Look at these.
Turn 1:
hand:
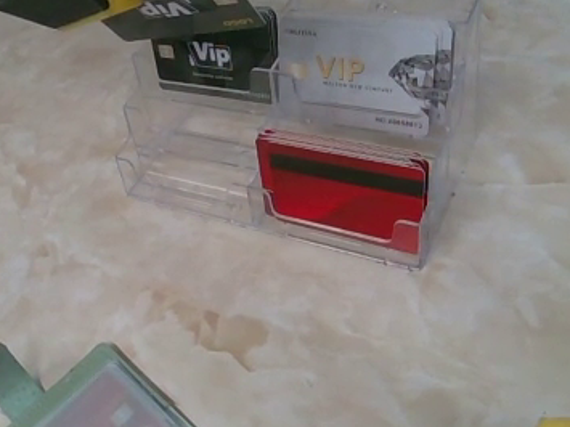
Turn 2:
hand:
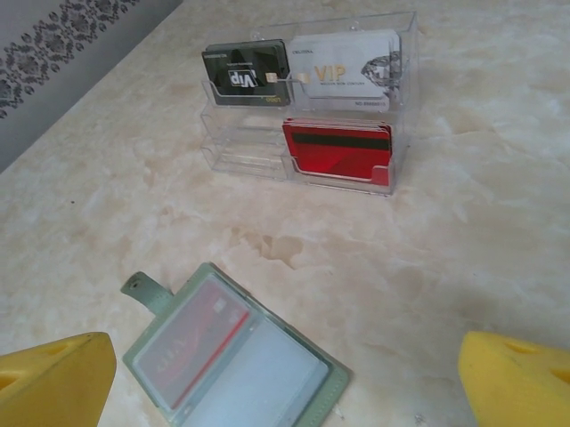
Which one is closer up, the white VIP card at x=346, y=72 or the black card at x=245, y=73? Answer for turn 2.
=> the white VIP card
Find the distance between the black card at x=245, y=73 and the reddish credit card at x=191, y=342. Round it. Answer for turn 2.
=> about 0.24 m
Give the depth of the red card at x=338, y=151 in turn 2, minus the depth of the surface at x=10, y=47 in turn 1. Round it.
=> -0.30 m
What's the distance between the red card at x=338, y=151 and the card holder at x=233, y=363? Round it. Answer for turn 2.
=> about 0.18 m
